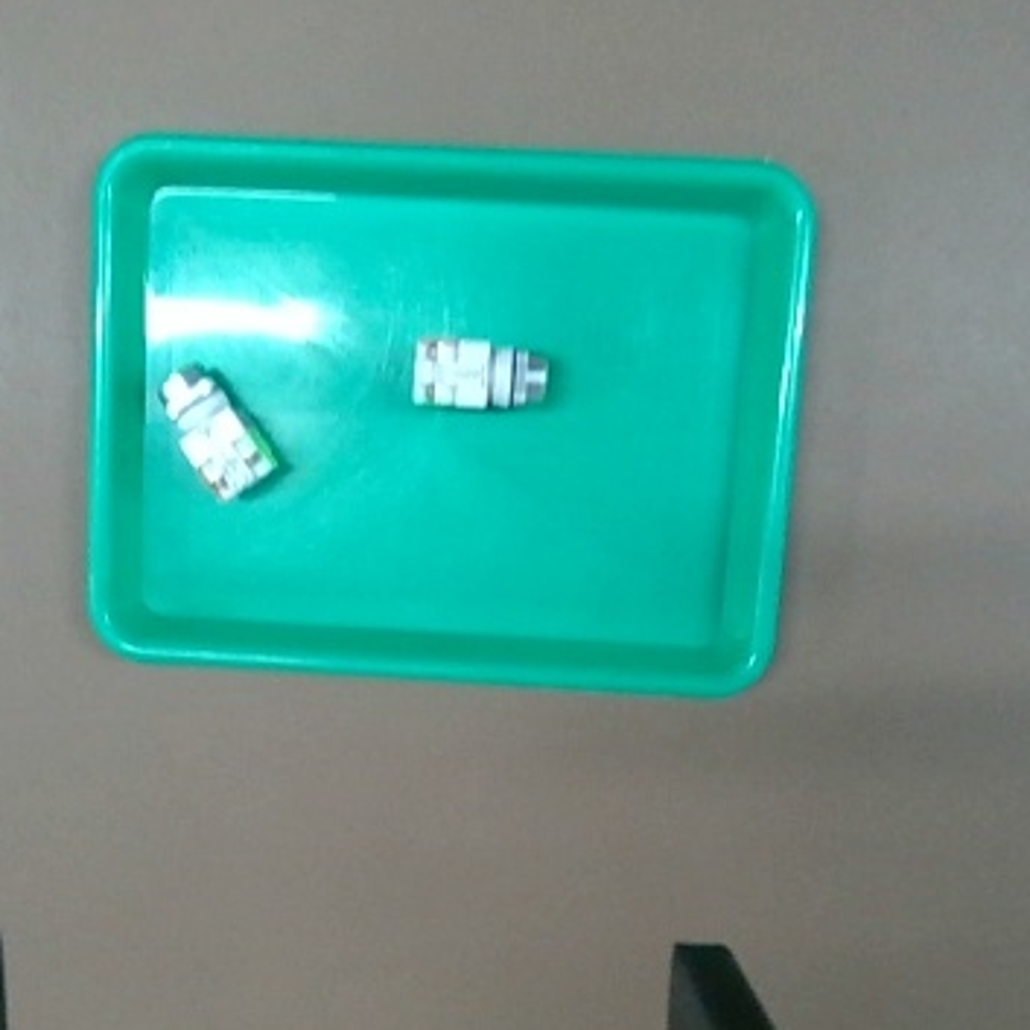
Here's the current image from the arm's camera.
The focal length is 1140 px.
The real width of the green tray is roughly 33.3 cm.
